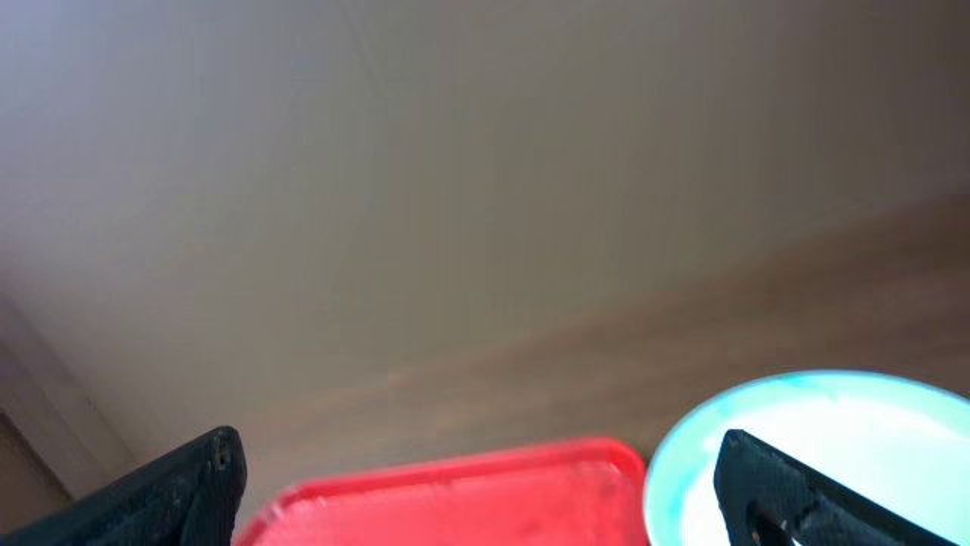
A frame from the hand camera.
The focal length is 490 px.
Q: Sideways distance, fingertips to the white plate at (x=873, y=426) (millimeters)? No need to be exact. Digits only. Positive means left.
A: -238
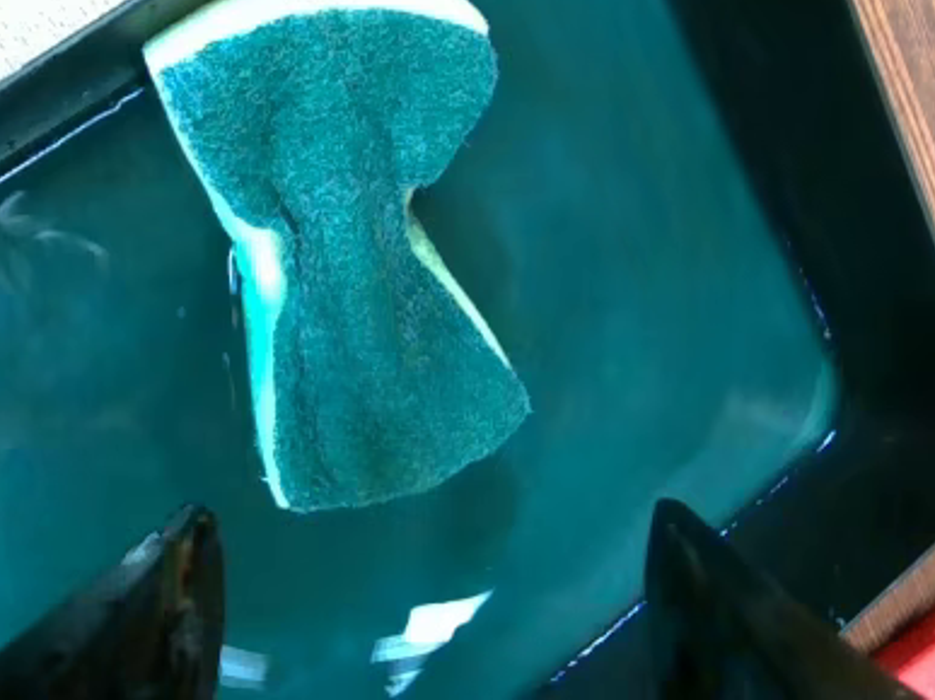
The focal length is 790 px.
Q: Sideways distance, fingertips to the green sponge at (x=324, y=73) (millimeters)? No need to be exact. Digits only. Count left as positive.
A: +16
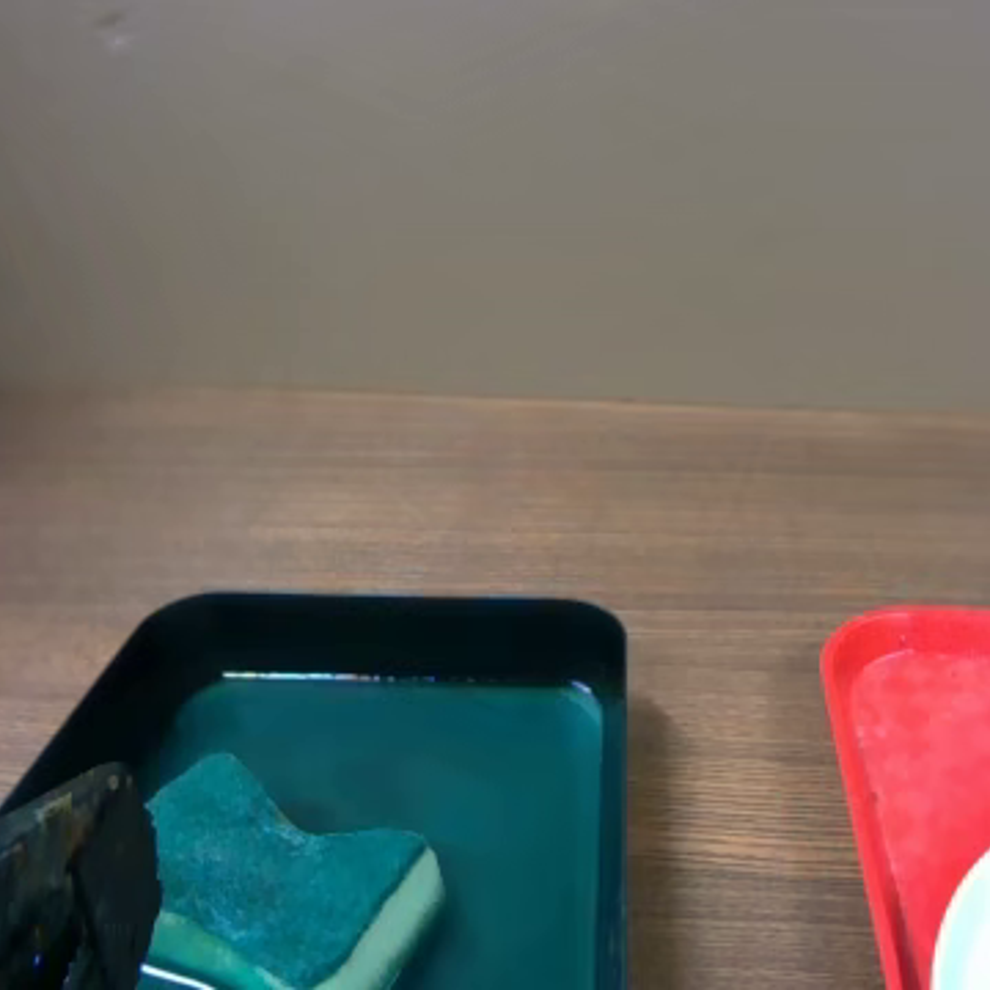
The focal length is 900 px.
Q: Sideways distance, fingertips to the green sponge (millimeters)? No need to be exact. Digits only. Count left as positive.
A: +82
